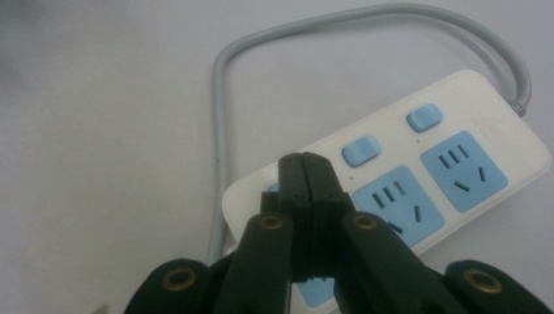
If you measured from the camera, would point (85, 247) or point (169, 75) be closer? Answer: point (85, 247)
For point (217, 18) and point (400, 254), whose distance to the camera is larger? Answer: point (217, 18)
I'd like the distance from the camera to point (408, 189). (Unit: metres) Answer: 0.140
Guess how far point (477, 132) is from the lens. (Unit: metres) Answer: 0.152
